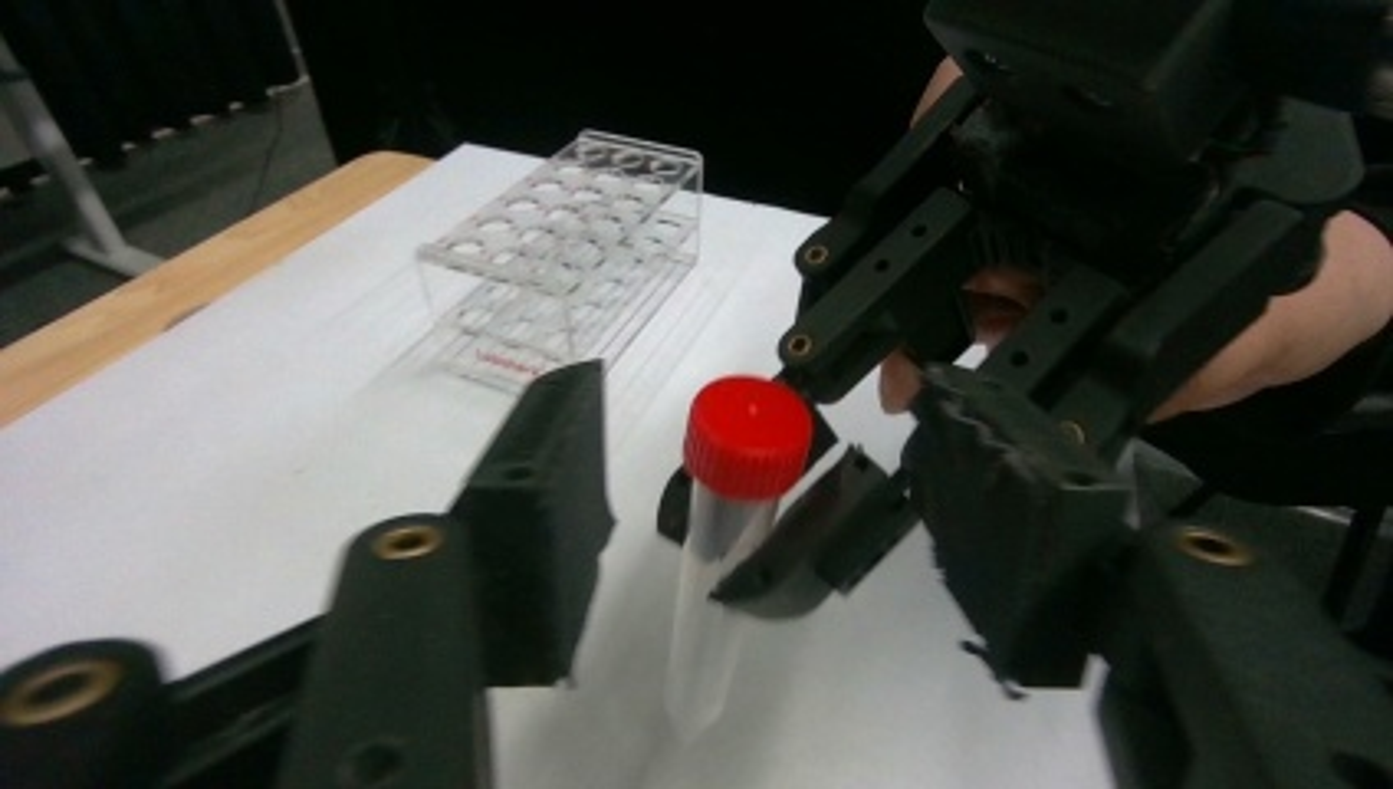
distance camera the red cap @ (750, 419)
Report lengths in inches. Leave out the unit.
4.7
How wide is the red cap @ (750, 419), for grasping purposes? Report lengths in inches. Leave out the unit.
0.8
